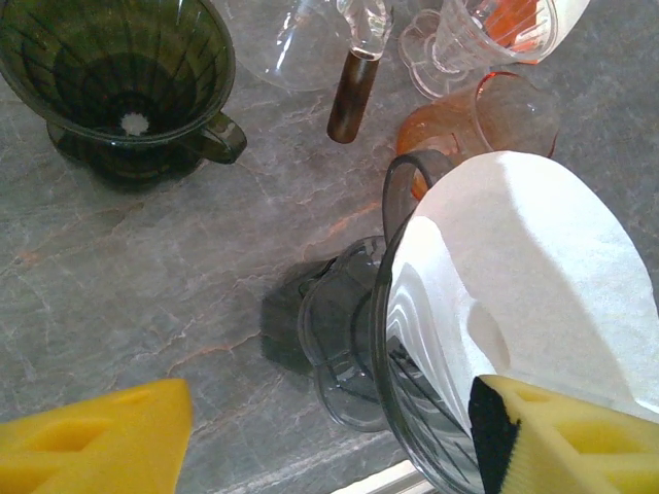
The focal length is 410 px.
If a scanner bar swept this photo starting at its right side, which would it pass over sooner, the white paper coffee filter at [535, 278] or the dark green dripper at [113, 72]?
The white paper coffee filter
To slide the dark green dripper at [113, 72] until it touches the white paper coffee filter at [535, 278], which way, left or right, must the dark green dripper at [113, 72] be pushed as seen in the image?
Right
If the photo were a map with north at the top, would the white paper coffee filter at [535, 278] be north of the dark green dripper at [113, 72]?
No
